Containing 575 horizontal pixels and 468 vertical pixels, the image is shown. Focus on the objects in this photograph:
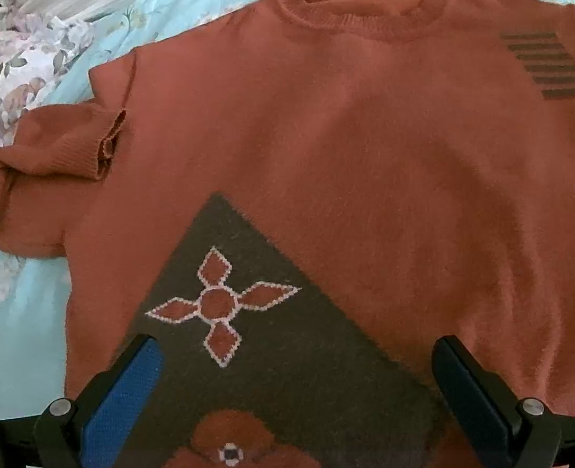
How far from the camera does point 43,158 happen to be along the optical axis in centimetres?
22.3

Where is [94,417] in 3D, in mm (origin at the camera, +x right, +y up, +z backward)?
(-50, -46, -63)

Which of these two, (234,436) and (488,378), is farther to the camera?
(234,436)

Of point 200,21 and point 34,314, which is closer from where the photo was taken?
point 34,314

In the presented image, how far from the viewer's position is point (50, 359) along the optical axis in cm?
16.1

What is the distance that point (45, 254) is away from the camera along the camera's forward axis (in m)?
0.20

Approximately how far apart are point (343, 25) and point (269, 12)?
0.257ft

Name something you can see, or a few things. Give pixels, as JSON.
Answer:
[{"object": "rust sweater", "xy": [383, 161]}, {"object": "light blue sheet", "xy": [12, 310]}]

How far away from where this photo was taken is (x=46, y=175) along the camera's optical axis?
22.9 cm

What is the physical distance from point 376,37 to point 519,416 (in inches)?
9.98

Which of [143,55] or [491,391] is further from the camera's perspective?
[143,55]

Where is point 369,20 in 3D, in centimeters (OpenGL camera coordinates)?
(6.7, 17.8, -22.5)

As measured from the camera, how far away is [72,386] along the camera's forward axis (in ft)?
0.44

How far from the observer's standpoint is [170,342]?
0.14 metres

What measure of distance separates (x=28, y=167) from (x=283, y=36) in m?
0.26

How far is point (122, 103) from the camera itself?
9.26 inches

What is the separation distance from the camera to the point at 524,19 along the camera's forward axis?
195 mm

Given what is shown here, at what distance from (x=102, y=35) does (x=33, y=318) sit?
40.6cm
